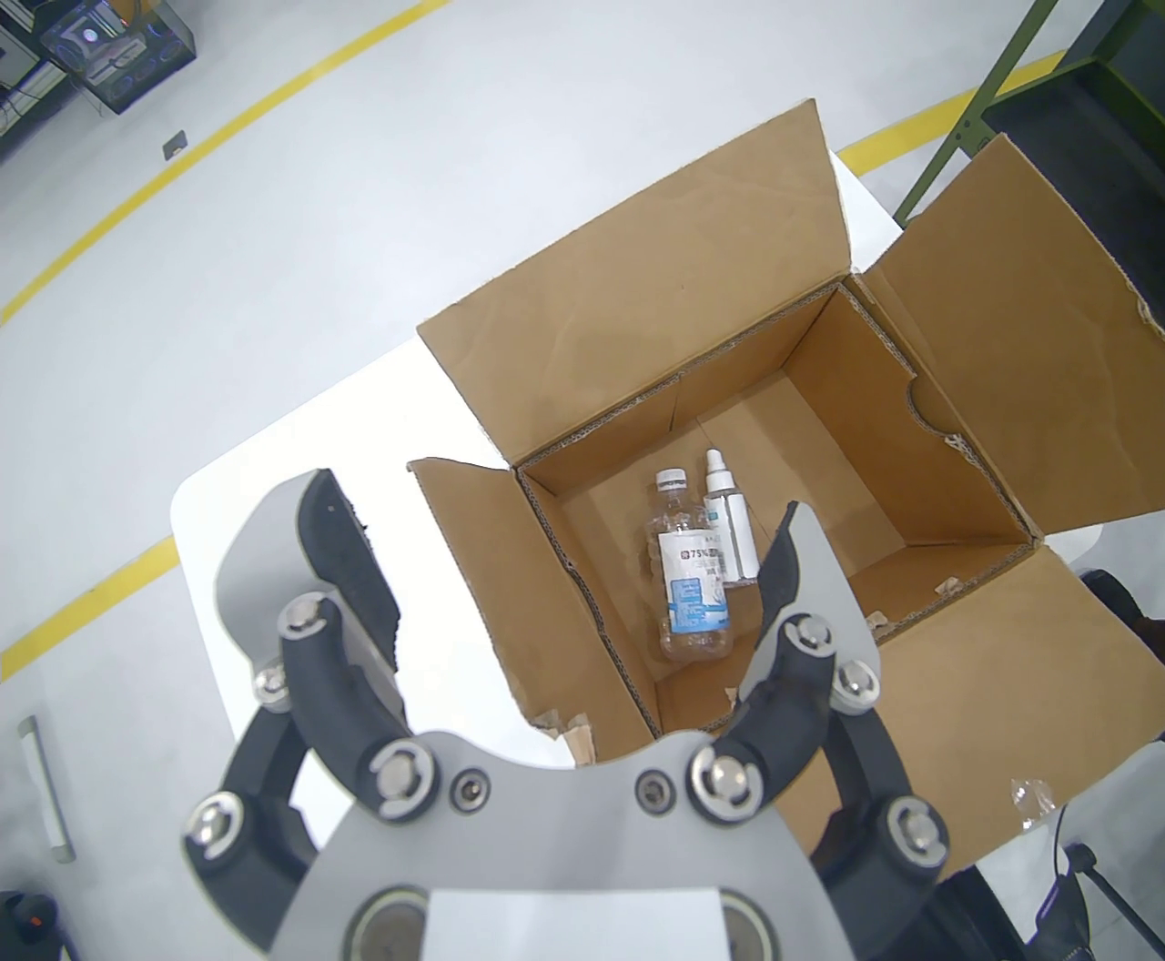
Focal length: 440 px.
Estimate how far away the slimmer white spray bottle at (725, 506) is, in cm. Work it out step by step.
Real size ≈ 13.9 cm
Opposite edges: (711, 449), (745, 584)
Size in pixels = √((745 - 711)² + (584 - 449)²) = 139 px
Distance from the camera = focal length · real size / size in pixels = 440 · 13.9 / 139 = 44.0 cm
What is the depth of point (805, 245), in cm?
30.8
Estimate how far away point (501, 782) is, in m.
0.059
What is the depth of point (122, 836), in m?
1.147
